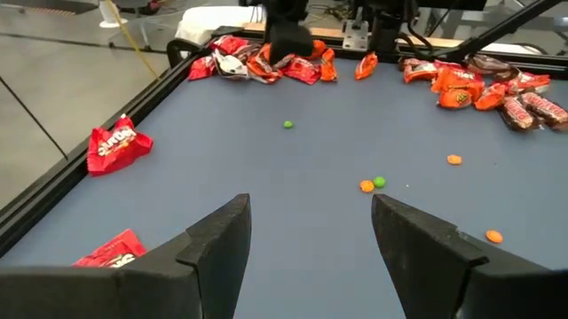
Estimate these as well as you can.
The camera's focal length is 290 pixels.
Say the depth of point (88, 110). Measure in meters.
2.019m

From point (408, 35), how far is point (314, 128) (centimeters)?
36.6cm

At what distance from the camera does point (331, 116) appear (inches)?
17.7in

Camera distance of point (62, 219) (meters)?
0.304m

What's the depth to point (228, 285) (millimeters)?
78mm

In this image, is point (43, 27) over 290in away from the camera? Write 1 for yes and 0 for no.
0

